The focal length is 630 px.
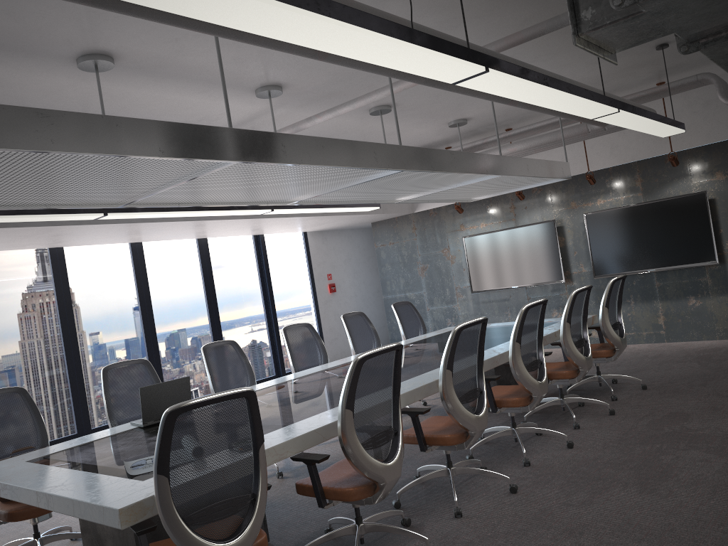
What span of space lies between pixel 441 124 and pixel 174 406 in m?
6.51

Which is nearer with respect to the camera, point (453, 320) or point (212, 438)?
point (212, 438)

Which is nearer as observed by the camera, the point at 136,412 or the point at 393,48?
the point at 393,48

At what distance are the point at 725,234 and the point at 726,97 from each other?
6.68 feet

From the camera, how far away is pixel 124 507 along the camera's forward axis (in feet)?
8.51

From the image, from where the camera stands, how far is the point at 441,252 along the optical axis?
1088 centimetres

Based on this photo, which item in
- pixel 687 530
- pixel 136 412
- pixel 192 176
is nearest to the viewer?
pixel 687 530

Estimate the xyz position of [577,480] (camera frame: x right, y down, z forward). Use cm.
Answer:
(140, 136, 412)

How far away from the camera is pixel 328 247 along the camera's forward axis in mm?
12112

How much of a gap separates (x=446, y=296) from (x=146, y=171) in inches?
309

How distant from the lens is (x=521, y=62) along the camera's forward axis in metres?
4.55

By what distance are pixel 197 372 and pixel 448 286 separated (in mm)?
4378

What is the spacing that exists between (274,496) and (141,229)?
13.6 feet

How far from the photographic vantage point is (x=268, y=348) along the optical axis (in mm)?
10785

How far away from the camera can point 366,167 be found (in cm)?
446

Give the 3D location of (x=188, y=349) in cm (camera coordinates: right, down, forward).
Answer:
(-267, 116, 961)

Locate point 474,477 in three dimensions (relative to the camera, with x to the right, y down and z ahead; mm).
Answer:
(789, 1459, 4501)

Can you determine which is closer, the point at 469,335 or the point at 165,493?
the point at 165,493

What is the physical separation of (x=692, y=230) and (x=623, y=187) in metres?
1.10

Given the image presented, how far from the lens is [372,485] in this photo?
3341 mm

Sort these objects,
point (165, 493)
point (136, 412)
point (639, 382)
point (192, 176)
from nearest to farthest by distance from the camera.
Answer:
point (165, 493) → point (192, 176) → point (136, 412) → point (639, 382)

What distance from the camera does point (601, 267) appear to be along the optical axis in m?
9.03

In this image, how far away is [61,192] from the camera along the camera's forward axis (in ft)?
12.3
